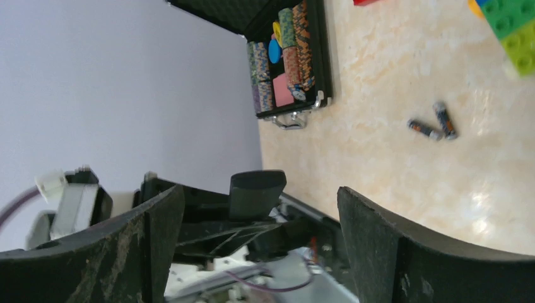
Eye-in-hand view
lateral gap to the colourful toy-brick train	right 17.7 cm
